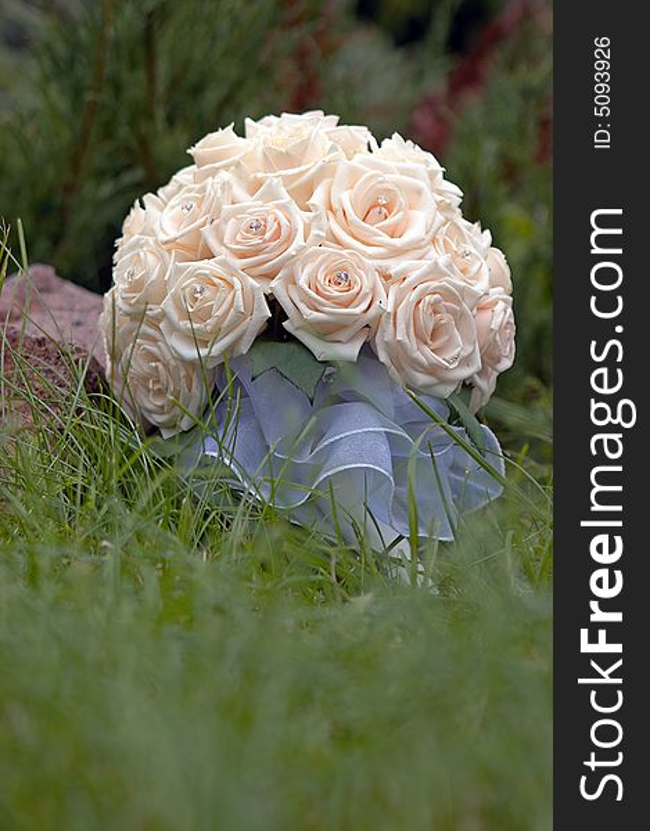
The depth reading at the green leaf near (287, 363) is 103 centimeters.
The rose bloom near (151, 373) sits 107 centimeters from the camera.
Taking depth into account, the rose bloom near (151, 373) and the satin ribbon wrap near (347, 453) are 14 centimeters apart.
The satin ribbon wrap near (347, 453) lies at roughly 102 centimeters from the camera.
